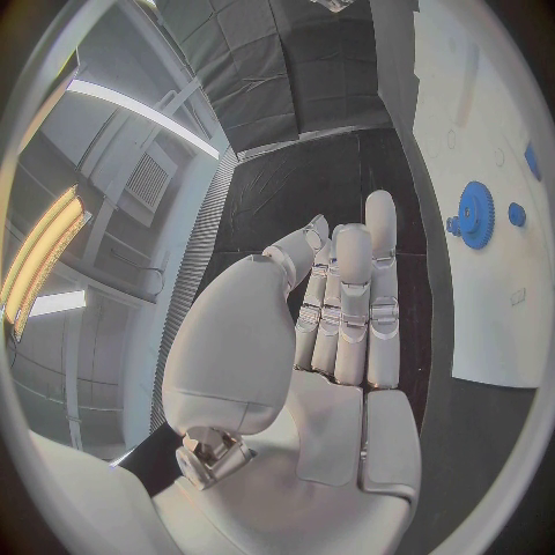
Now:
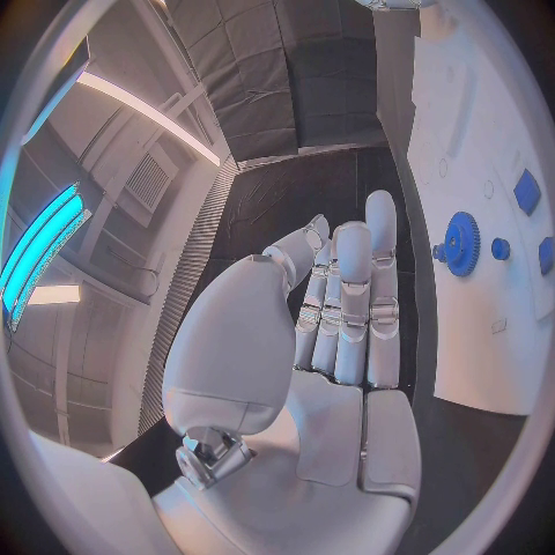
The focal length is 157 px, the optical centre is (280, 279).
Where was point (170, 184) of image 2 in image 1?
[170, 182]
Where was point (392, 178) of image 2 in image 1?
[397, 158]
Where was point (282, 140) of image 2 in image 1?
[282, 127]
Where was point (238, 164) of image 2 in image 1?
[238, 155]
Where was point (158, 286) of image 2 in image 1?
[164, 284]
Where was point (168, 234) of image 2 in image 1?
[171, 231]
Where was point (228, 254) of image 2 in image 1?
[232, 247]
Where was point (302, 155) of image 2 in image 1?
[303, 141]
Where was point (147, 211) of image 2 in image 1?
[148, 210]
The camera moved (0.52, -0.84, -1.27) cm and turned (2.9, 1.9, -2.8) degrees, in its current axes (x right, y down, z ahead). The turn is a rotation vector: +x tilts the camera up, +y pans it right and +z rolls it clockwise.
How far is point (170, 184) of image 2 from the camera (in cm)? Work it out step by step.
In image 1: (170, 182)
Lens distortion: too large to triangulate
Estimated depth: about 172.6 cm
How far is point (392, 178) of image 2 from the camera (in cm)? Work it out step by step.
In image 1: (397, 158)
Lens distortion: too large to triangulate
Estimated depth: about 74.0 cm
